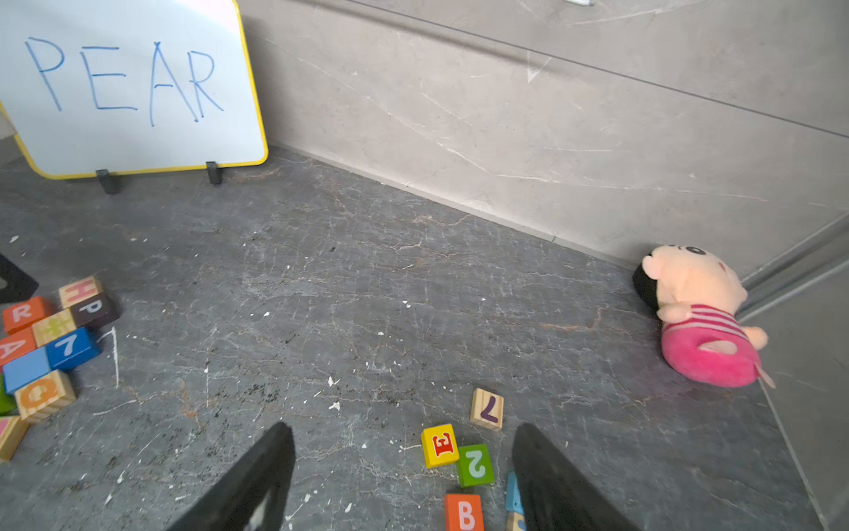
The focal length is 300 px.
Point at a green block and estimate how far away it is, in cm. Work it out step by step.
Location: (476, 472)
Edges: (458, 467), (491, 463)
Apparent size = √((491 - 458)² + (467 - 463)²) = 33 px
True size ≈ 3.2 cm
Distance = focal length · true size / apparent size = 300 · 3.2 / 33 = 29.1 cm
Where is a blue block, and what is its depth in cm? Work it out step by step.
Location: (72, 349)
Edges: (64, 336), (79, 365)
Apparent size = √((79 - 64)² + (365 - 336)²) = 33 px
True size ≈ 3.2 cm
Distance = focal length · true size / apparent size = 300 · 3.2 / 33 = 29.1 cm
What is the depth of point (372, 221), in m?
0.473
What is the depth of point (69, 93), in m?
0.385
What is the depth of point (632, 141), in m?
0.410
